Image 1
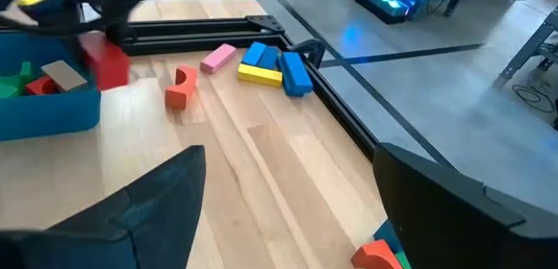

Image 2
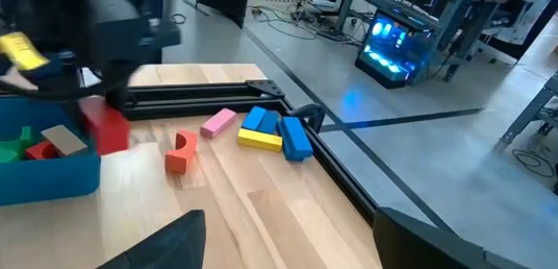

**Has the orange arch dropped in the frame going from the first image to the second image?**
yes

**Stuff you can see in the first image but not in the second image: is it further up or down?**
down

